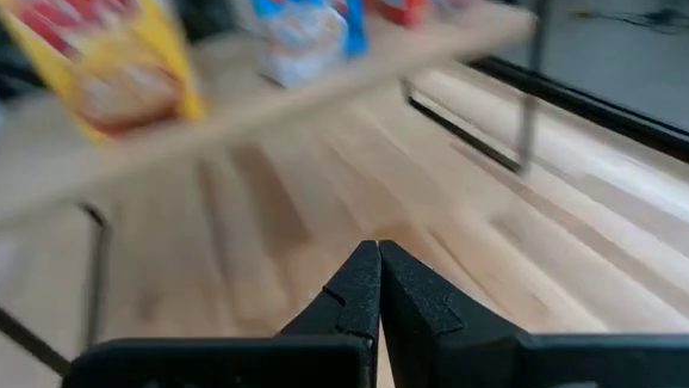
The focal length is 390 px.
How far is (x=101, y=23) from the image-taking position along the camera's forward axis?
204 millimetres

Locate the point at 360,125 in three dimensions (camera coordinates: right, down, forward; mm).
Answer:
(21, -87, 494)

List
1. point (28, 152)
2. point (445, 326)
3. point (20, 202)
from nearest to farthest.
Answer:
point (445, 326) < point (20, 202) < point (28, 152)

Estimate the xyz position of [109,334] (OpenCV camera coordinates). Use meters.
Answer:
(-0.190, 0.113, 0.312)

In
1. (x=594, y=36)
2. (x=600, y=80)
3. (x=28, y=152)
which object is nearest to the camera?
(x=28, y=152)

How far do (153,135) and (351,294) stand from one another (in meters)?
0.211

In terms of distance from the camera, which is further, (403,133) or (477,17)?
(403,133)

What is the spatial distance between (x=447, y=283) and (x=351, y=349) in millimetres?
47

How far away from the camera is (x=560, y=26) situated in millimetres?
2640

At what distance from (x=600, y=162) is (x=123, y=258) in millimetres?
467

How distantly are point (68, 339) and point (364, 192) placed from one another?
0.931 feet

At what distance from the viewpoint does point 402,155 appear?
1.405ft

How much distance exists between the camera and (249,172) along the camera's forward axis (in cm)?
45.9

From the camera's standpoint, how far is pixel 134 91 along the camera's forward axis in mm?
226

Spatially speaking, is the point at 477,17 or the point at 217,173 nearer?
the point at 477,17

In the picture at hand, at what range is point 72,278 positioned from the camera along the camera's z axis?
37.2 cm

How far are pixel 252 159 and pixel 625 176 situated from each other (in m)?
0.390

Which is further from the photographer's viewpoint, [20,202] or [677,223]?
[677,223]

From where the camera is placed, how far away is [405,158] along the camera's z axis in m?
0.423

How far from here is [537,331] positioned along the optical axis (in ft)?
0.825

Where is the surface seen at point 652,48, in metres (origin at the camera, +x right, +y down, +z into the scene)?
(1.756, -0.829, 2.173)

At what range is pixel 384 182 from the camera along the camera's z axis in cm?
39.9

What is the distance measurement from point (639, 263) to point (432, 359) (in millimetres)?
291
